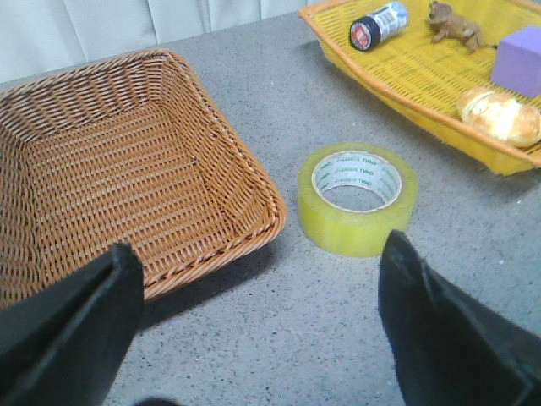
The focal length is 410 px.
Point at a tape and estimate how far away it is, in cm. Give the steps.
Location: (352, 233)
Endpoints: (298, 185), (411, 213)
Size in the image = √((411 − 298)² + (213 − 185)²) = 116 px
Actual size ≈ 10.2 cm
Depth = focal length × actual size ÷ size in the image = 410 × 10.2 ÷ 116 = 36.1 cm
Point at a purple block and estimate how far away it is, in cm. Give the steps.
Location: (517, 65)
Endpoints: (515, 32), (515, 90)
Size in the image = 90 − 32 = 58 px
Actual size ≈ 7.0 cm
Depth = focal length × actual size ÷ size in the image = 410 × 7.0 ÷ 58 = 49.5 cm
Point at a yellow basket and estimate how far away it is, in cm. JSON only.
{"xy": [419, 76], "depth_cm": 56.8}
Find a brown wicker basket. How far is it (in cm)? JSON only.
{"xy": [119, 151], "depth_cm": 48.0}
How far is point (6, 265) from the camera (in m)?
0.339
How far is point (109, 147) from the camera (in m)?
0.487
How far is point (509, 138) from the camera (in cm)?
42.7
